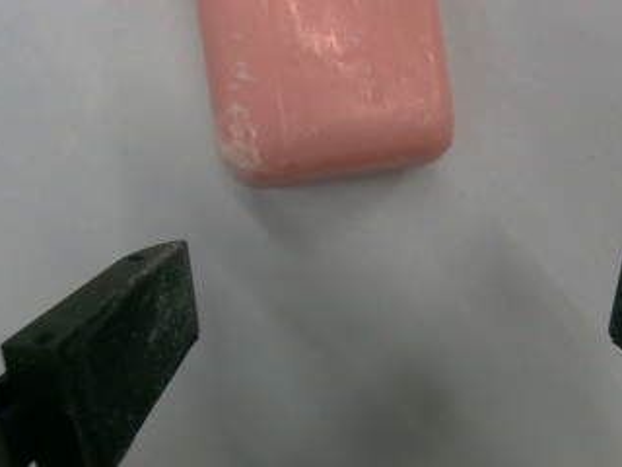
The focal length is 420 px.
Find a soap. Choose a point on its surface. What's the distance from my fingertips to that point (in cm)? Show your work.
Where the fingertips would meet: pixel (402, 257), depth ≈ 11.2 cm
Soap: pixel (327, 82), depth ≈ 8.7 cm
Forward = object depth − fingertip depth = 8.7 − 11.2 = -2.5 cm
Right of the fingertips ≈ -1.7 cm
Down from the fingertips ≈ -3.7 cm
Distance = √(forward² + right² + down²) = √((-2.5)² + (-1.7)² + (-3.7)²) = 4.8 cm
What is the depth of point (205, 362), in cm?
11.5
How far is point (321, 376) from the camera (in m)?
0.118
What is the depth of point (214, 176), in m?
0.114
